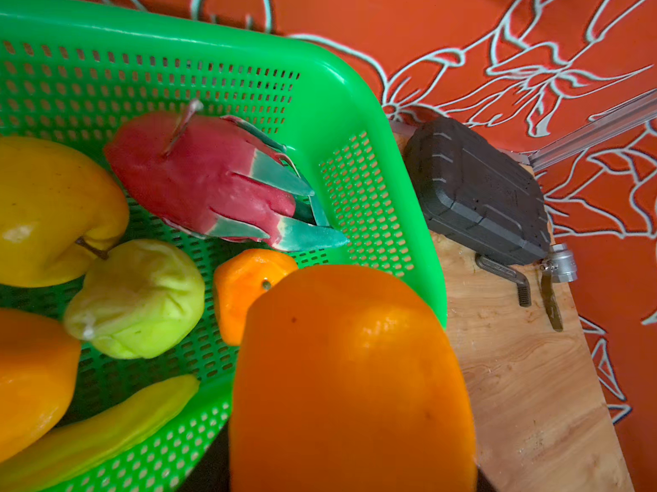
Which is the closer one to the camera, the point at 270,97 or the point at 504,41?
the point at 270,97

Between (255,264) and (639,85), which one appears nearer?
(255,264)

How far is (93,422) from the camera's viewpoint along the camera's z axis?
169 mm

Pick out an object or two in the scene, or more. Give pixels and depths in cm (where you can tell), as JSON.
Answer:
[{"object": "pale green pear-like fruit", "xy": [137, 297], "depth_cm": 14.9}, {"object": "green perforated plastic basket", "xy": [361, 126], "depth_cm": 26.5}, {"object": "round orange fruit", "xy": [350, 380]}, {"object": "yellow round fruit", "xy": [19, 209], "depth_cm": 14.0}, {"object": "small orange fruit", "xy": [243, 289], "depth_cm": 20.8}]

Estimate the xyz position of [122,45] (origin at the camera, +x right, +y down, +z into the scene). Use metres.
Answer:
(-0.126, -0.115, 0.174)

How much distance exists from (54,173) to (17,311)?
0.252 feet

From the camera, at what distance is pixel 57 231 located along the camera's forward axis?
151mm

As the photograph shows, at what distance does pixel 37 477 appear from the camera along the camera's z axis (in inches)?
5.95

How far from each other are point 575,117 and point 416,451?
2.340 feet

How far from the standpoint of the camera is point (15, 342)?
14.1 cm

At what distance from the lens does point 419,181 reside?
13.61 inches

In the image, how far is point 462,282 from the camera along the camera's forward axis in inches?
15.90

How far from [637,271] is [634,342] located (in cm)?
13.0

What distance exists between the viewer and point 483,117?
0.477 m

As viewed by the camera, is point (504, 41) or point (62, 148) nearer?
point (62, 148)

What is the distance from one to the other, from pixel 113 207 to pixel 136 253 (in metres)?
0.029

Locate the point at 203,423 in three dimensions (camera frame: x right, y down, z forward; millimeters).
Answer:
(-87, 116, 203)

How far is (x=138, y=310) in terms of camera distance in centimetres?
14.8
